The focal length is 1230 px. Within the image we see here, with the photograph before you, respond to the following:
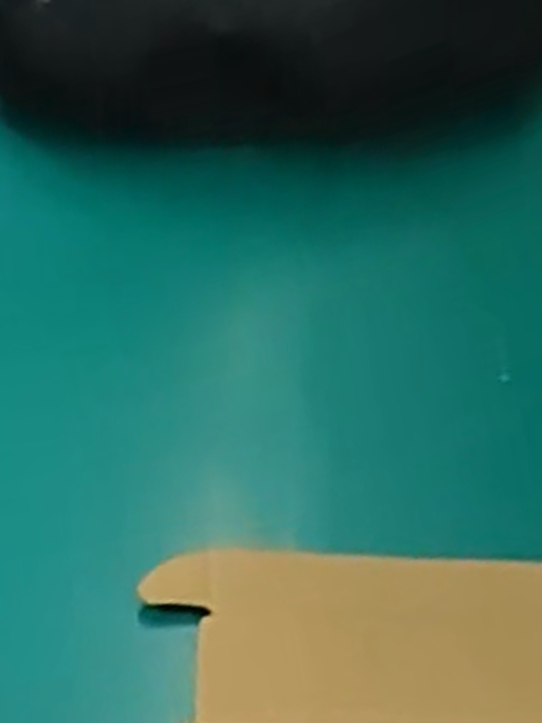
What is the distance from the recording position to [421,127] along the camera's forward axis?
56.7 centimetres

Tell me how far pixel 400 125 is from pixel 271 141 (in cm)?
6.0

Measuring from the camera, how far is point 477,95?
569 mm

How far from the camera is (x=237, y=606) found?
0.349 metres

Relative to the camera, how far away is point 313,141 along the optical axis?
56.3 centimetres

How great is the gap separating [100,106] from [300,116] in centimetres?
9.2

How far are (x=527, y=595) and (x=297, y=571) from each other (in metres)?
0.066

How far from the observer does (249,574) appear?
35.3 cm

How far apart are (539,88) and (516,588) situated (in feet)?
0.920

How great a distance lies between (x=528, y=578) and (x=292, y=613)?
69 millimetres

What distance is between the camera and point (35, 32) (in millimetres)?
578

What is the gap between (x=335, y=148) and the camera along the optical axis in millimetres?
562

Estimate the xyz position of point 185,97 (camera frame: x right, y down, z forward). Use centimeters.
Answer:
(-3.9, -12.0, 56.4)

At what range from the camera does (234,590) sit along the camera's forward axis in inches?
13.76

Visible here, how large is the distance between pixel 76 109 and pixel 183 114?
0.052m

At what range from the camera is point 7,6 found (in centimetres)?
58.0

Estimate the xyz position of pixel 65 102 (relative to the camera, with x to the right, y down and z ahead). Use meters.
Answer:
(-0.097, -0.122, 0.580)

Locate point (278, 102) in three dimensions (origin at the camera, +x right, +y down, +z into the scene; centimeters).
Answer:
(0.3, -11.6, 56.2)
